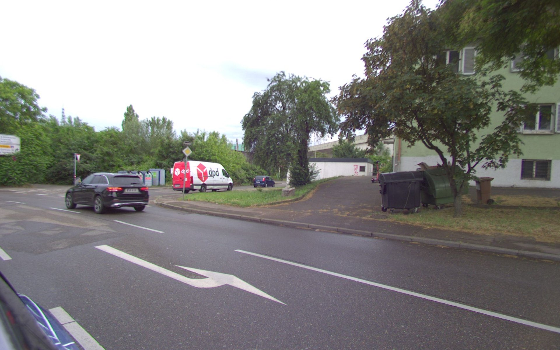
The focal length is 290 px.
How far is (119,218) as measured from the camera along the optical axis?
10692 mm

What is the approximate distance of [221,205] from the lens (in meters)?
13.9

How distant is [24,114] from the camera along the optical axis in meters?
31.1

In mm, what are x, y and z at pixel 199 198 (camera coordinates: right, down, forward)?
(-4563, 1411, 17307)

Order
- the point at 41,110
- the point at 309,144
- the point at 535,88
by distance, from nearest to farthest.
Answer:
1. the point at 535,88
2. the point at 309,144
3. the point at 41,110

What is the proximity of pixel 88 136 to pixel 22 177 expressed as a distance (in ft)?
44.2

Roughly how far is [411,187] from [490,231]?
276cm

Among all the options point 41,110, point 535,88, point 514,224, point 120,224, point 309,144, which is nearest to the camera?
point 514,224

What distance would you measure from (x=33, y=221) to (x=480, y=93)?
1339cm

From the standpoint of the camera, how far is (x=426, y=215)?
31.0ft

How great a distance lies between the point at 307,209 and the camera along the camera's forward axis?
468 inches

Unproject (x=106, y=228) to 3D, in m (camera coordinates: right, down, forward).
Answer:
(-4.97, 1.55, 8.53)

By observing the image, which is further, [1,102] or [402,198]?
[1,102]

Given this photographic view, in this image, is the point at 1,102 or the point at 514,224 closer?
the point at 514,224

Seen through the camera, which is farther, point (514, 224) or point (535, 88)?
point (535, 88)

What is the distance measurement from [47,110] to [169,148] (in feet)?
42.9

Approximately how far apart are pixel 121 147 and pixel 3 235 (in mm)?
36263

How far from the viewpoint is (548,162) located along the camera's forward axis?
15.3 metres

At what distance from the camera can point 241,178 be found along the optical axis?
45.7 m

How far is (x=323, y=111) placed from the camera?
16.0 meters

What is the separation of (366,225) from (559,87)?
41.2 ft

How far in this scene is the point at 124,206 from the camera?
10.6 metres

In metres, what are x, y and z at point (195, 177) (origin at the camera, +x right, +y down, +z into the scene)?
(-6.32, 0.28, 23.03)
